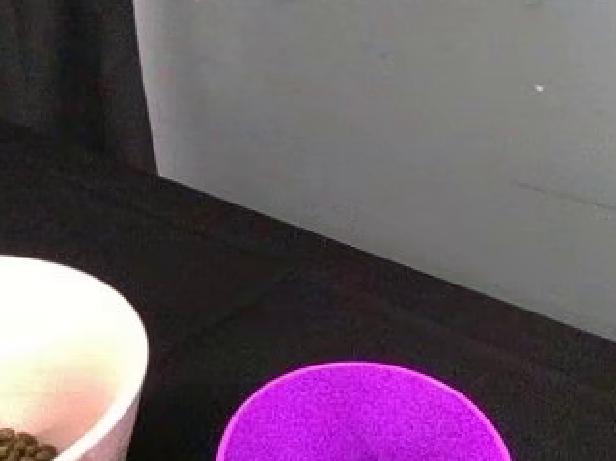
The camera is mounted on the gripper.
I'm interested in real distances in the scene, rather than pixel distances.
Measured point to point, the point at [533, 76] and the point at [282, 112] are 28.7 centimetres apart.
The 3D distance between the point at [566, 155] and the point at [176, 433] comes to 47.3 centimetres.
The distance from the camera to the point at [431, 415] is 15.5 centimetres.
